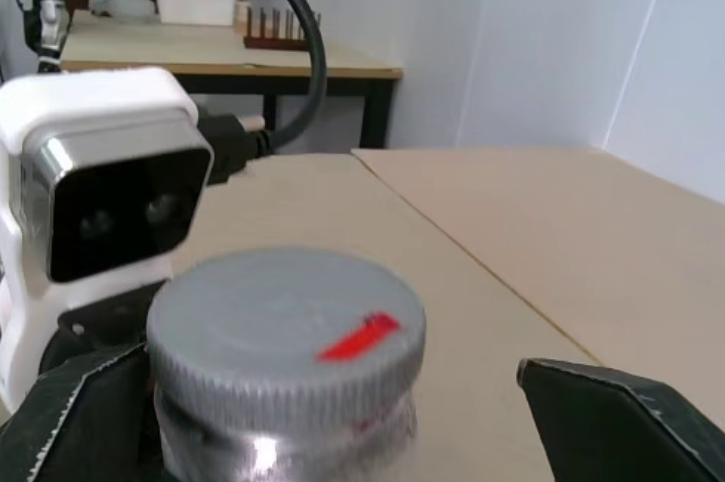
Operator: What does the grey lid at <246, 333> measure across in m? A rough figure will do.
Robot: 0.04 metres
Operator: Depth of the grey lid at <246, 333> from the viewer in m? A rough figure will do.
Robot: Somewhere near 0.09 metres.
